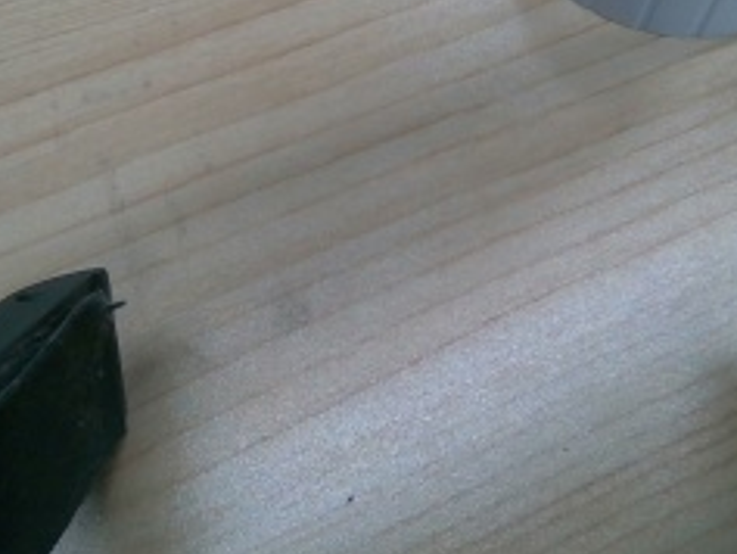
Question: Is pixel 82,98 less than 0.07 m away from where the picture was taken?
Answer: no

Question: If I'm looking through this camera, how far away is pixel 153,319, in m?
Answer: around 0.104 m

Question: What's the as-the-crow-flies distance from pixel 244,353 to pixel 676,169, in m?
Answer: around 0.078 m

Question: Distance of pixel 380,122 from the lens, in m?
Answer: around 0.119 m

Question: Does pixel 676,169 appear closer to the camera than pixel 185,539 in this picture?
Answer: no

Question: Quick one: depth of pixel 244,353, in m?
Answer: around 0.101 m

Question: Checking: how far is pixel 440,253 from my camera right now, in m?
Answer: around 0.108 m

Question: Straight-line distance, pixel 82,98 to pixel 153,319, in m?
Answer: around 0.047 m

